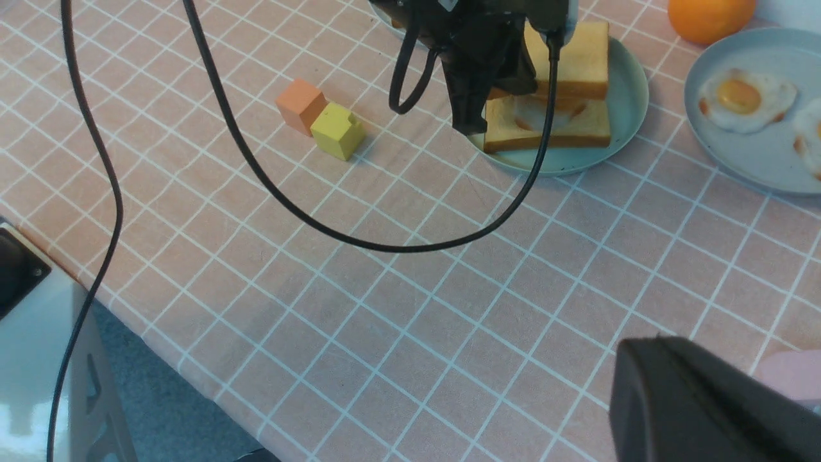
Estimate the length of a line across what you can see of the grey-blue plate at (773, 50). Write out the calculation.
Physical span ≈ 10.1 cm
Opposite edges: (686, 111), (795, 111)
Span in the image = 795 - 686 = 109 px
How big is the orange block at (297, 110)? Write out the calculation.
Physical span ≈ 4.7 cm
Opposite edges: (289, 125), (312, 85)
Span in the image = sqrt((312 - 289)^2 + (125 - 85)^2) = 46 px
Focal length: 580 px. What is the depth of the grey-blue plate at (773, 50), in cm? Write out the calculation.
Depth = focal length * physical span / span in the image = 580 * 10.1 / 109 = 53.7 cm
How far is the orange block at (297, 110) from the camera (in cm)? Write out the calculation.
Depth = focal length * physical span / span in the image = 580 * 4.7 / 46 = 59.3 cm
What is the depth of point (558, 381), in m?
0.463
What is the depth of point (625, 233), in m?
0.516
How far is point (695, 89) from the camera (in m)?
0.569
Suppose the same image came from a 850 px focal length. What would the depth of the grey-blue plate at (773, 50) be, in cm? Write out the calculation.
Depth = focal length * physical span / span in the image = 850 * 10.1 / 109 = 78.8 cm
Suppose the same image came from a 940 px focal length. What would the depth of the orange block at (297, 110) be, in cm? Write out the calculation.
Depth = focal length * physical span / span in the image = 940 * 4.7 / 46 = 96.0 cm
